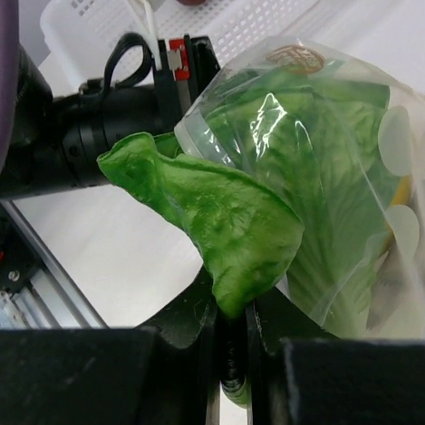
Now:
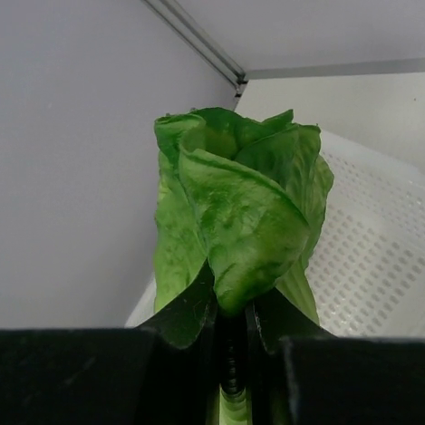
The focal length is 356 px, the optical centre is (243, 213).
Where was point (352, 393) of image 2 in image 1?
on the gripper
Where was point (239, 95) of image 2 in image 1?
out of view
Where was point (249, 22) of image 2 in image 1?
out of view
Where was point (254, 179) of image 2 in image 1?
moved
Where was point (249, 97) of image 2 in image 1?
out of view
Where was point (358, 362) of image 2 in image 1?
on the gripper
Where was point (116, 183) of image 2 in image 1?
out of view
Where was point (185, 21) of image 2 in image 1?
out of view
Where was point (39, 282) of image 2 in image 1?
out of view
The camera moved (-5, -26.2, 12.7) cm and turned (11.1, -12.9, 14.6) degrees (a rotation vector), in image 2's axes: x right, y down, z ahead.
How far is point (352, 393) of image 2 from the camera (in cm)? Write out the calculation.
In image 1: it moves with the camera, so can't triangulate
Estimated depth ≈ 3.0 cm
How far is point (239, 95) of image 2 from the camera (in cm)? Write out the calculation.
In image 1: out of view, so can't triangulate
Estimated depth ≈ 70.2 cm
